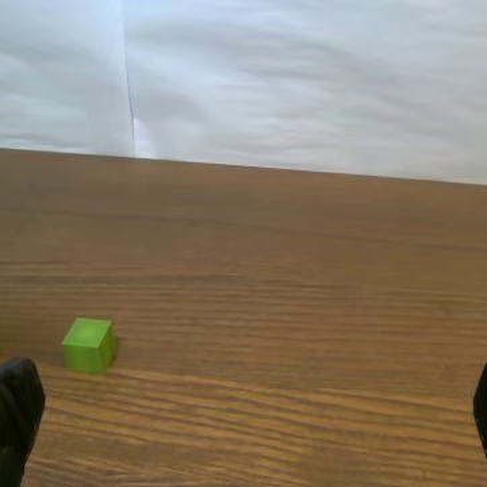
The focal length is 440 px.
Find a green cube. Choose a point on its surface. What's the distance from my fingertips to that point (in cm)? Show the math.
Where the fingertips would meet: pixel (257, 384), depth ≈ 9.9 cm
Green cube: pixel (89, 344), depth ≈ 30.1 cm
Ahead = object depth - fingertip depth = 30.1 - 9.9 = 20.2 cm
Right of the fingertips ≈ -11.4 cm
Down from the fingertips ≈ 3.5 cm
Total distance = √(ahead² + right² + down²) = √(20.2² + (-11.4)² + 3.5²) = 23.5 cm
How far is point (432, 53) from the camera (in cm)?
53.6
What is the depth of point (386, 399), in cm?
30.6
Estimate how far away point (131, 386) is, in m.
0.307
